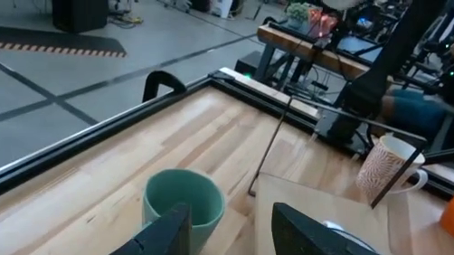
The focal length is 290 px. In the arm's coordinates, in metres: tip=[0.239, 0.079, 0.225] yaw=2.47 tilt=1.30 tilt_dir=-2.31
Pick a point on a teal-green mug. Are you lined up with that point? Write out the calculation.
Teal-green mug: at (175, 185)
Spot straight below the gripper: below the picture
Gap right in the picture ≈ -0.013 m
Gap up in the picture ≈ 0.195 m
Picture right, in the arm's axes = (cos(yaw), sin(yaw)) = (cos(2.47), sin(2.47)) = (-0.783, 0.622)
Picture up, in the arm's axes = (-sin(yaw), cos(yaw)) = (-0.622, -0.783)
Move = gap right · picture right + gap up · picture up = -0.013 · (-0.783, 0.622) + 0.195 · (-0.622, -0.783) = (-0.111, -0.161) m
Target = tip + move = (0.239, 0.079) + (-0.111, -0.161) = (0.128, -0.082) m
Length of the move = √((-0.111)² + (-0.161)²) = 0.196 m
Lined up (within 0.02 m)? 0.196 ≥ 0.02, so no
